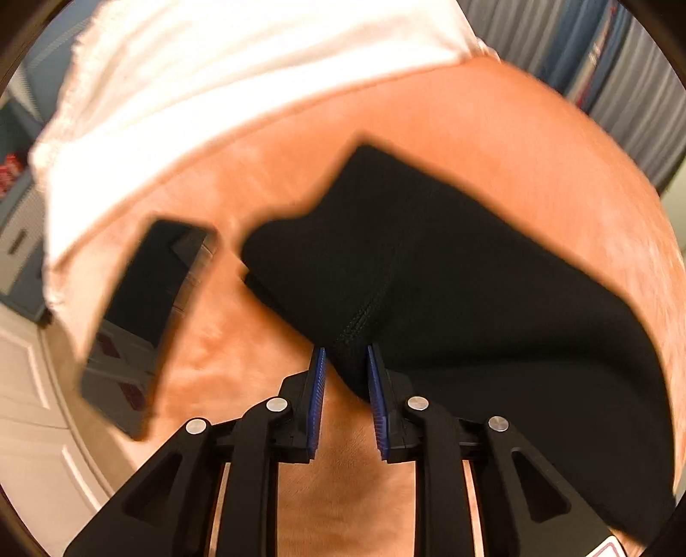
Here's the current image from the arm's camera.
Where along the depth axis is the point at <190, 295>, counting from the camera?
160 millimeters
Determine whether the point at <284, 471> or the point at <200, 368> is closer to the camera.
the point at <284, 471>
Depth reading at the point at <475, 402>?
137 millimeters
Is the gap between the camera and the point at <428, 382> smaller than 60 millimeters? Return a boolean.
false
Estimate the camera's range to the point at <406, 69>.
421 millimeters
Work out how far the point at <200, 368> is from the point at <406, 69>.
638 millimeters
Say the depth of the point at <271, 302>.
159 millimeters
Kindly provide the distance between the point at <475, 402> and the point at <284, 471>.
117 millimeters
